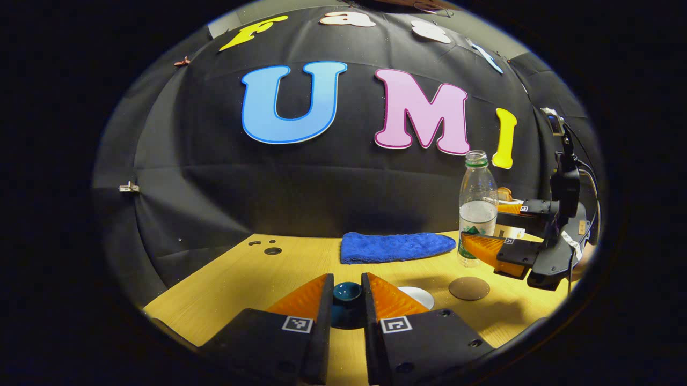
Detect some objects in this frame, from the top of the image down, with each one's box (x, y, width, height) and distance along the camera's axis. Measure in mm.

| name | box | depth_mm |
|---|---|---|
| blue letter U | [242, 61, 105, 83] | 384 |
| pink letter M | [375, 69, 95, 86] | 391 |
| blue cloth | [341, 232, 115, 32] | 446 |
| white round coaster | [398, 286, 36, 24] | 196 |

